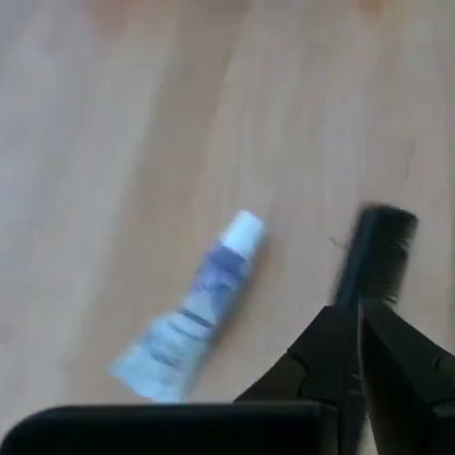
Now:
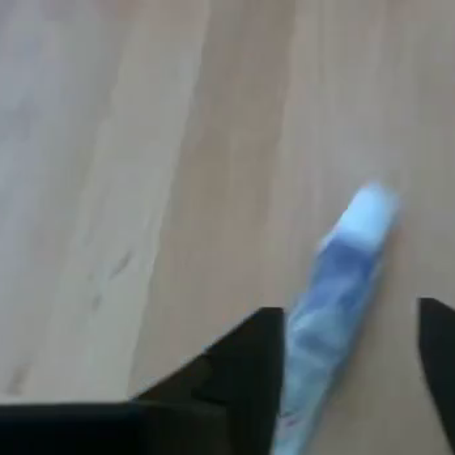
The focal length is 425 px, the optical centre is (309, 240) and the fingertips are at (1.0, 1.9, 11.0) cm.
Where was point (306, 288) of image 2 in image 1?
[193, 277]
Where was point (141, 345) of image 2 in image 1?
[86, 312]
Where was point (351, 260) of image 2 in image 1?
[223, 262]
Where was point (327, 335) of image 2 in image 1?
[204, 310]
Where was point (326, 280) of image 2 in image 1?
[206, 273]
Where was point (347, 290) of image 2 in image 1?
[220, 281]
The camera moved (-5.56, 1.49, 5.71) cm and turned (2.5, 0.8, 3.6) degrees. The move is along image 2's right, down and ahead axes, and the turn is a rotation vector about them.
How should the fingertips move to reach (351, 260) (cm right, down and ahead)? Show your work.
Same point in image 1: (223, 262)
Lens distortion: small
Corrected for the turn = (223, 262) rotated by (-2.5, -0.8, -3.6) degrees = (219, 286)
Disparity in x = 219 - 351 = -132 px
Pixels from centre = 219 - 309 = -90 px
Depth = (focal length × move right - pixels from centre × move ahead) / disparity = (425 × (-5.56) - (-90) × 5.71) / (-132) = (-2363 - (-513.9)) / (-132) = -1849.1 / (-132) = 14.0 cm
Right of the camera = (x - centre x) × depth / focal length = (351 - 309) × 14.0 / 425 = 1.4 cm
Down from the camera = (y - centre y) × depth / focal length = (260 - 240) × 14.0 / 425 = 0.7 cm
From the fingertips = (right, down, depth) - fingertips = (1.4, 0.7, 14.0) - (1.0, 1.9, 11.0) = (0.4, -1.2, 3.0) cm
Would the fingertips close on that exact spot? no
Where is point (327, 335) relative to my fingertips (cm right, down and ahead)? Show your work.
Same point in image 1: (204, 310)
Lens distortion: small
Corrected for the turn = (204, 310) rotated by (-2.5, -0.8, -3.6) degrees = (202, 336)
Disparity in x = 202 - 327 = -125 px
Pixels from centre = 202 - 309 = -107 px
Depth = (focal length × move right - pixels from centre × move ahead) / disparity = (425 × (-5.56) - (-107) × 5.71) / (-125) = (-2363 - (-610.97)) / (-125) = -1752.03 / (-125) = 14.0 cm
Right of the camera = (x - centre x) × depth / focal length = (327 - 309) × 14.0 / 425 = 0.6 cm
Down from the camera = (y - centre y) × depth / focal length = (335 - 240) × 14.0 / 425 = 3.1 cm
From the fingertips = (right, down, depth) - fingertips = (0.6, 3.1, 14.0) - (1.0, 1.9, 11.0) = (-0.4, 1.2, 3.0) cm
Would the fingertips close on that exact spot? no
